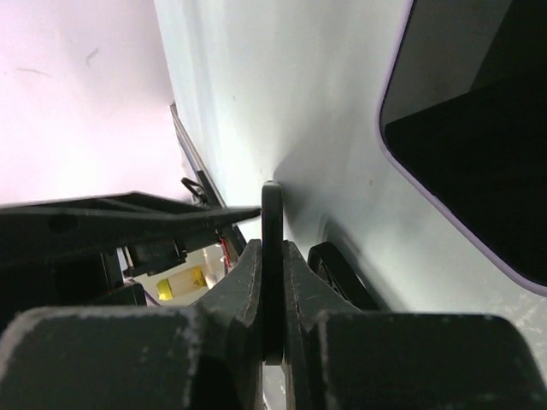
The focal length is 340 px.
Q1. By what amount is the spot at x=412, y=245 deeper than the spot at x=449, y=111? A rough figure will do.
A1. About 5 cm.

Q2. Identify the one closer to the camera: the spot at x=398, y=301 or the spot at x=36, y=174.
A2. The spot at x=398, y=301.

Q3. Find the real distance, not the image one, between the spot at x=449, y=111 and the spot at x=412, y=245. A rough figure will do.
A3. About 7 cm.

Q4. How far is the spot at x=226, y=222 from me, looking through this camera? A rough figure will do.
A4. About 15 cm.

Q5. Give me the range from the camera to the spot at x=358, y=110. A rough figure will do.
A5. About 14 cm.

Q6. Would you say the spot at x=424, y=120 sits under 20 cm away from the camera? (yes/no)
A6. Yes.

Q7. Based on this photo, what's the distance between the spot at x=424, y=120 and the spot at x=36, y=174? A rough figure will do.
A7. About 77 cm.

